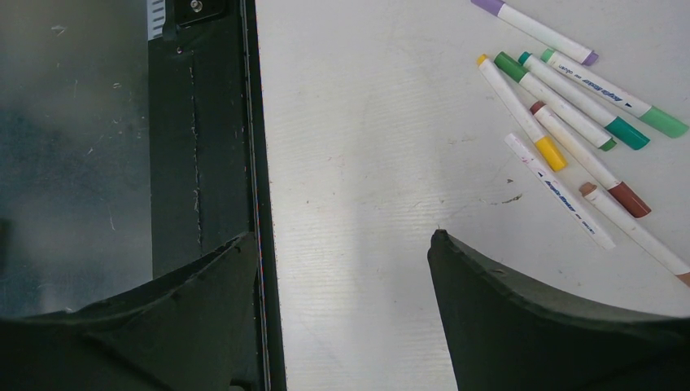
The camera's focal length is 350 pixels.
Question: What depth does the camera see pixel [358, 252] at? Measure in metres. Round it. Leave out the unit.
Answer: 0.34

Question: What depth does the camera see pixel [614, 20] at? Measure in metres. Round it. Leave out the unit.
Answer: 0.30

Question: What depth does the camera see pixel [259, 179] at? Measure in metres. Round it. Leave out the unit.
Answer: 0.38

